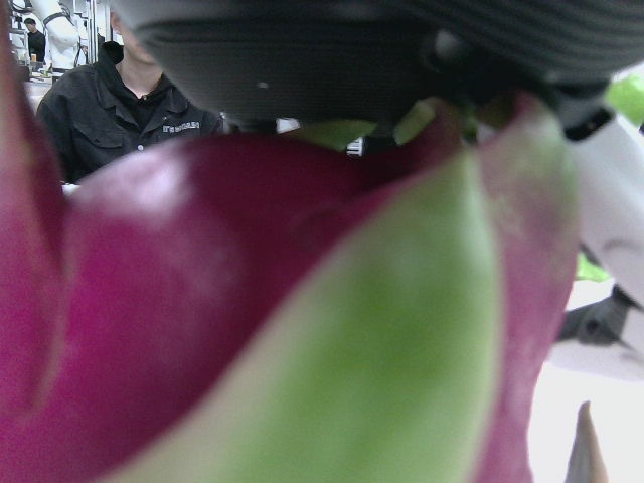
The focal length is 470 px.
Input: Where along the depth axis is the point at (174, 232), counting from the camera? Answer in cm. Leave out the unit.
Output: 7.9
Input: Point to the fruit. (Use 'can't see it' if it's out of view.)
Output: (252, 332)
